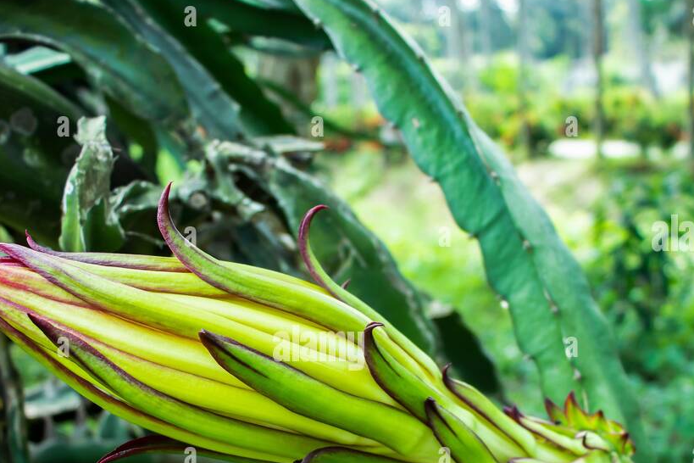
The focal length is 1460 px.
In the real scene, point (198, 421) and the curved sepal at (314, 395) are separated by 0.04 metres, point to point.
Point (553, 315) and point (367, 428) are 0.20 metres apart.
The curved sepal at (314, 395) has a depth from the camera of 0.54 metres.
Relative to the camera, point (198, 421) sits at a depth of 0.54 metres.
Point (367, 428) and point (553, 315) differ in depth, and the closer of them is point (367, 428).
